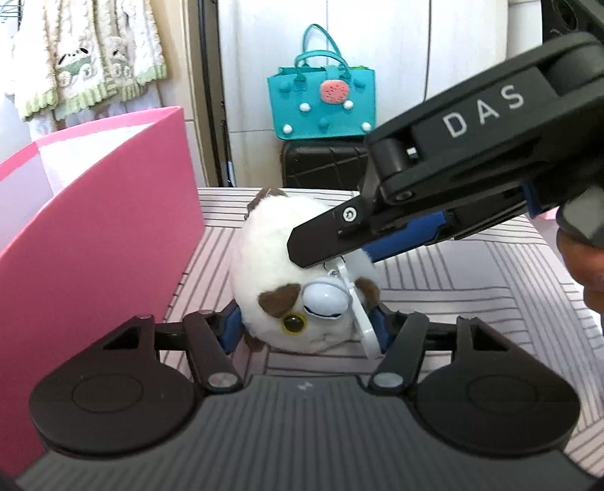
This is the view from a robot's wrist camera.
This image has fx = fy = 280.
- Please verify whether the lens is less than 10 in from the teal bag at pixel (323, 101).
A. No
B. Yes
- A.
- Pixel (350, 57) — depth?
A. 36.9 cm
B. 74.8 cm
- B.
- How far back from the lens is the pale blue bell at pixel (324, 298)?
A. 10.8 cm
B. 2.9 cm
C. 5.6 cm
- A.
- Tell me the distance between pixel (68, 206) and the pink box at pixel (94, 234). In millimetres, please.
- 21 mm
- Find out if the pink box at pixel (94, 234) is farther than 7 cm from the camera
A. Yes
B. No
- A.
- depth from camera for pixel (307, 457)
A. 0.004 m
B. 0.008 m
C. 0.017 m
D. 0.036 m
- D.
